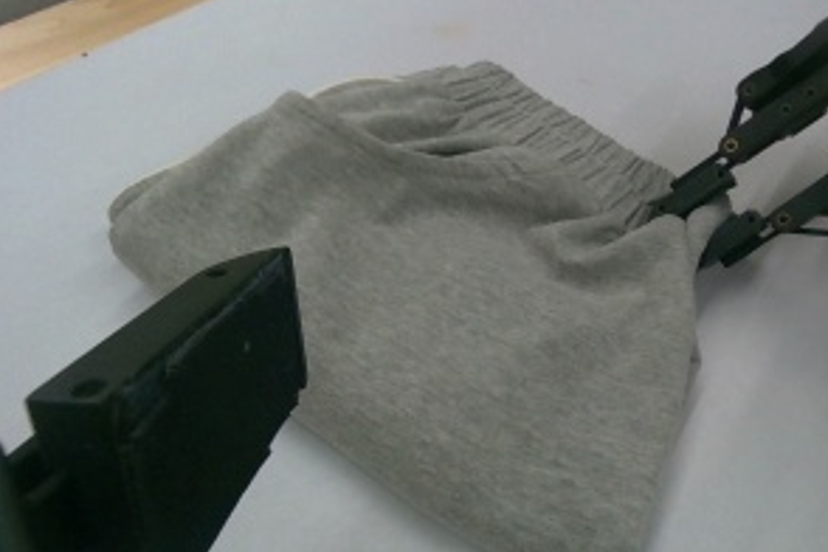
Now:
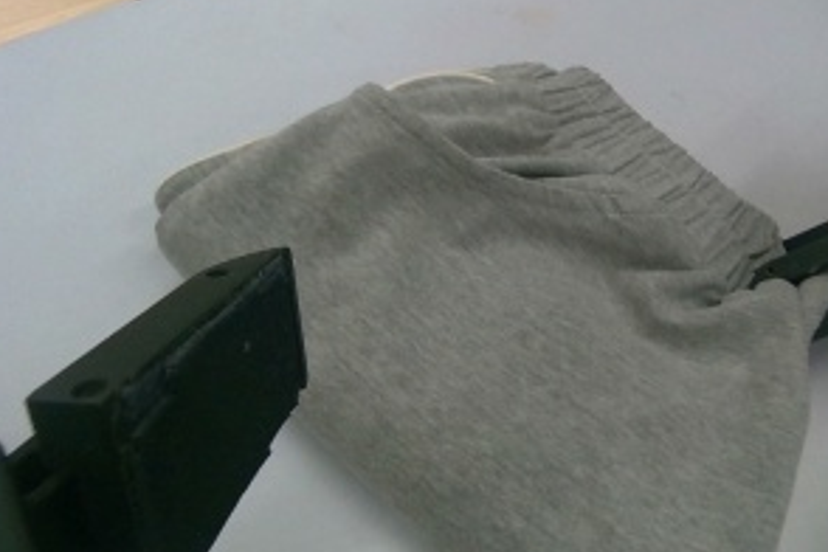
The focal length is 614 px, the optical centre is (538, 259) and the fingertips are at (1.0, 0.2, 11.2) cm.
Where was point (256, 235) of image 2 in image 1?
[199, 231]
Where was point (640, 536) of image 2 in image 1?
[555, 437]
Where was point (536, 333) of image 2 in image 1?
[454, 284]
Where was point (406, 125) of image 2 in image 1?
[323, 121]
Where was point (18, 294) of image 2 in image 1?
out of view
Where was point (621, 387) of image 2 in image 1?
[530, 318]
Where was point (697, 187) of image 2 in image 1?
[595, 149]
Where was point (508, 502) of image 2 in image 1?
[434, 421]
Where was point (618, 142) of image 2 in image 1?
[521, 119]
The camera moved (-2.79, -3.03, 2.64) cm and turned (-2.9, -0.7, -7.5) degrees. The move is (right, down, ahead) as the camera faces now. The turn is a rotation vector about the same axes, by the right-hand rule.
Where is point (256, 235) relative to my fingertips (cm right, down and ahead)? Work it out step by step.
Same point in image 1: (199, 231)
Lens distortion: small
Corrected for the turn = (199, 231) rotated by (2.9, 0.7, 7.5) degrees = (215, 157)
Shift in y = 157 − 235 = -78 px
Pixels from centre = 157 − 259 = -102 px
Depth = (focal length × move down − pixels from centre × move ahead) / shift = (614 × (-3.03) − (-102) × 2.64) / (-78) = (-1860.42 − (-269.28)) / (-78) = -1591.14 / (-78) = 20.4 cm
Right of the camera = (x − centre x) × depth / focal length = (256 − 538) × 20.4 / 614 = -9.4 cm
Down from the camera = (y − centre y) × depth / focal length = (235 − 259) × 20.4 / 614 = -0.8 cm
From the fingertips = (right, down, depth) − fingertips = (-9.4, -0.8, 20.4) − (1.0, 0.2, 11.2) = (-10.4, -1.0, 9.2) cm
Between the fingers? no
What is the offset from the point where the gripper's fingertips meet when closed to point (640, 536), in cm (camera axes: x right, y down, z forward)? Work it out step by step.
Same point in image 1: (555, 437)
Lens distortion: small
Corrected for the turn = (555, 437) rotated by (2.9, 0.7, 7.5) degrees = (541, 405)
Shift in y = 405 − 536 = -131 px
Pixels from centre = 405 − 259 = 146 px
Depth = (focal length × move down − pixels from centre × move ahead) / shift = (614 × (-3.03) − 146 × 2.64) / (-131) = (-1860.42 − 385.44) / (-131) = -2245.86 / (-131) = 17.1 cm
Right of the camera = (x − centre x) × depth / focal length = (640 − 538) × 17.1 / 614 = 2.8 cm
Down from the camera = (y − centre y) × depth / focal length = (536 − 259) × 17.1 / 614 = 7.7 cm
From the fingertips = (right, down, depth) − fingertips = (2.8, 7.7, 17.1) − (1.0, 0.2, 11.2) = (1.8, 7.5, 5.9) cm
Between the fingers? no
